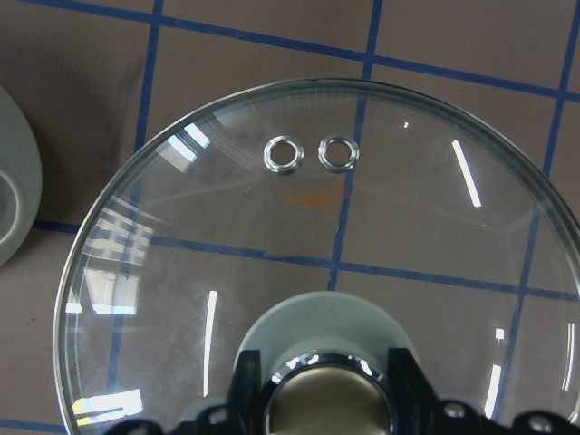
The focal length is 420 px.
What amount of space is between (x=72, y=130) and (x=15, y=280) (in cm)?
17.9

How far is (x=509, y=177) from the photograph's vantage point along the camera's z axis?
0.779ft

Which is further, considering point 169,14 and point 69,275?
point 169,14

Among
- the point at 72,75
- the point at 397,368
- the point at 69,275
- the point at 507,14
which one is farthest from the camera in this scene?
the point at 507,14

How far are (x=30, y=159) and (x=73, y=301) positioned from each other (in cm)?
28.2

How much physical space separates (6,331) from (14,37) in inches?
12.67

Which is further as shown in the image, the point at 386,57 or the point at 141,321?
the point at 386,57

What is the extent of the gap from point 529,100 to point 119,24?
47.0 centimetres

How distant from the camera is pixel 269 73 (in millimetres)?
463

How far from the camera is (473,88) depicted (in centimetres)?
48.3

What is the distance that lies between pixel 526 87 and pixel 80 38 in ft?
1.65

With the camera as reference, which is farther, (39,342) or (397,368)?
(39,342)

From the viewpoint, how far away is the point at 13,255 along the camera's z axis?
1.513 ft

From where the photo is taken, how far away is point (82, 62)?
446 mm

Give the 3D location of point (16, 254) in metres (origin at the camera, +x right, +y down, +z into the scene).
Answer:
(-0.309, 0.044, 0.462)

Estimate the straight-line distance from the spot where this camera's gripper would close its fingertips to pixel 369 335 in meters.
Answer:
0.02

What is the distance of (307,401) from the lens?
0.445 ft

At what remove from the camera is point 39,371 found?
47.8 cm

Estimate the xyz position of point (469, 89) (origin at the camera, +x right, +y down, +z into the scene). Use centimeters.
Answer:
(20.1, -14.5, 48.3)

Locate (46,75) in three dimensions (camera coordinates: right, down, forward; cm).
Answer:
(-26.5, -14.9, 44.4)

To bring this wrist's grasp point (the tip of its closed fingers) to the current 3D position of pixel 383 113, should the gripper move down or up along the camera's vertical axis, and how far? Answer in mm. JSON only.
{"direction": "up", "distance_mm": 115}

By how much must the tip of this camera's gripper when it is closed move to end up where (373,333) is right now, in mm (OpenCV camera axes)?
(19, -14, 2)

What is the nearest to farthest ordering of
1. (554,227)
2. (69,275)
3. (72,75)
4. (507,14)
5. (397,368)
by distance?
1. (397,368)
2. (69,275)
3. (554,227)
4. (72,75)
5. (507,14)

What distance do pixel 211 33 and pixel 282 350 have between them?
1.298ft

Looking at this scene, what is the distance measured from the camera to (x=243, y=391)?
0.409 feet

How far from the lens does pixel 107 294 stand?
230 mm

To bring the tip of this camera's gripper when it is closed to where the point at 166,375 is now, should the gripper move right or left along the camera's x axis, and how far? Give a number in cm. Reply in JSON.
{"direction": "left", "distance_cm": 8.5}
